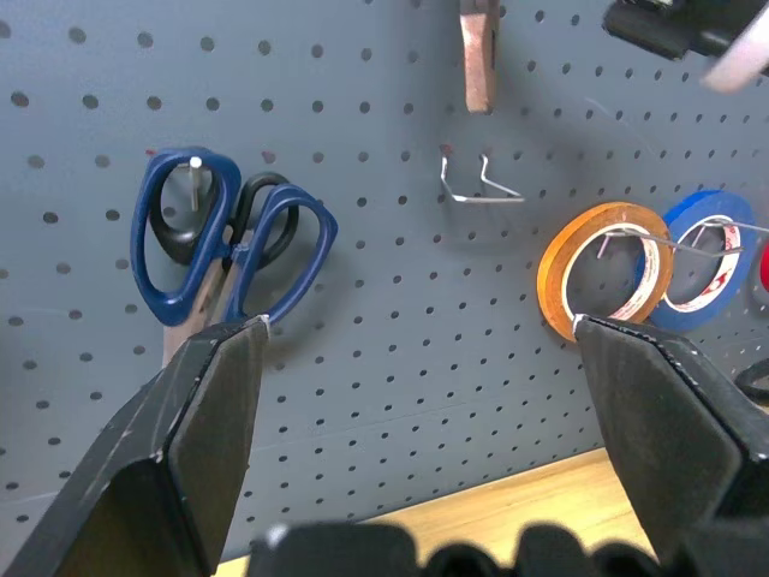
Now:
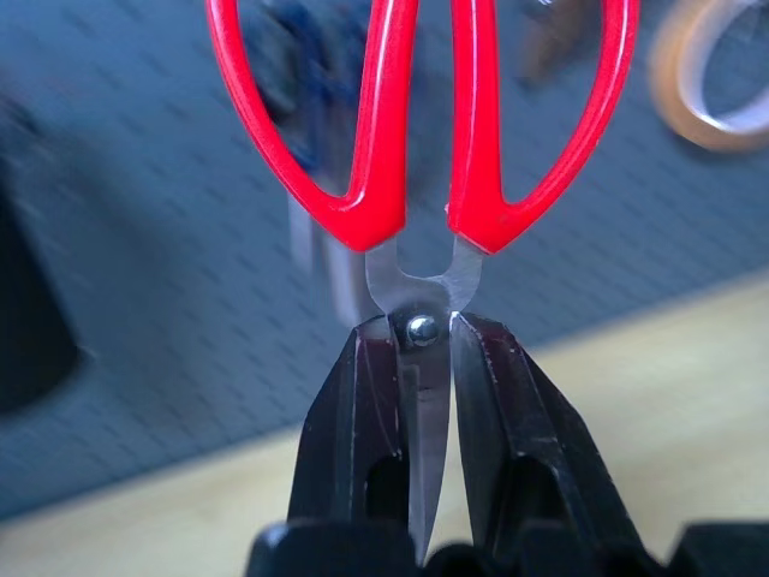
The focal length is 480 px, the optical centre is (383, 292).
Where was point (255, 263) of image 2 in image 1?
[87, 386]
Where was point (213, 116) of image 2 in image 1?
[74, 222]
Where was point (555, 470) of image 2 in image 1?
on the gripper
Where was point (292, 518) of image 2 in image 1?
on the gripper
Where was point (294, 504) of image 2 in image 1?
on the gripper
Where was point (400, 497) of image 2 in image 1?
on the gripper
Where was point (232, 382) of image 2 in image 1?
[17, 525]
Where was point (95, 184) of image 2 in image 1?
out of view
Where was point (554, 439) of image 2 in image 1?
on the gripper
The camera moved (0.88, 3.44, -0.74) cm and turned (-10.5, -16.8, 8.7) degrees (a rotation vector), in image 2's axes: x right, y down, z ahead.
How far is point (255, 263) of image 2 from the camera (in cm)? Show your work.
Same point in image 1: (87, 386)
Lens distortion: small
Without the rotation = (87, 386) rotated by (10.5, 16.8, -8.7) degrees = (268, 319)
Disparity in y = 319 - 263 = 56 px
Pixels from centre = 319 - 292 = 27 px
Depth = (focal length · move down - pixels from centre · move ahead) / disparity = (480 · 3.44 - 27 · (-0.74)) / 56 = (1651.2 - (-19.98)) / 56 = 1671.18 / 56 = 29.8 cm
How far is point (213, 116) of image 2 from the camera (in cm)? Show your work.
Same point in image 1: (74, 222)
Lens distortion: small
Without the rotation = (74, 222) rotated by (10.5, 16.8, -8.7) degrees = (227, 178)
Disparity in y = 178 - 116 = 62 px
Pixels from centre = 178 - 292 = -114 px
Depth = (focal length · move down - pixels from centre · move ahead) / disparity = (480 · 3.44 - (-114) · (-0.74)) / 62 = (1651.2 - 84.36) / 62 = 1566.84 / 62 = 25.3 cm
